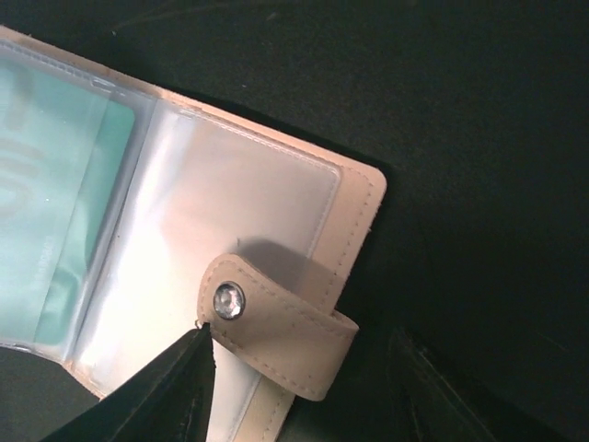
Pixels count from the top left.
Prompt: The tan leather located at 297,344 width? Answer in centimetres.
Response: 2.2 cm

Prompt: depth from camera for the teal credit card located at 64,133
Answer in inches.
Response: 4.5 in

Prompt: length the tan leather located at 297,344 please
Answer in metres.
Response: 0.042 m

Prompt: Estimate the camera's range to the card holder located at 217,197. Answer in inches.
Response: 4.2 in

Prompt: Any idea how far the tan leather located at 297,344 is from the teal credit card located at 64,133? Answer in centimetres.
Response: 9.7 cm

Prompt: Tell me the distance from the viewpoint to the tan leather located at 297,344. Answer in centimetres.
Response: 9.1 cm

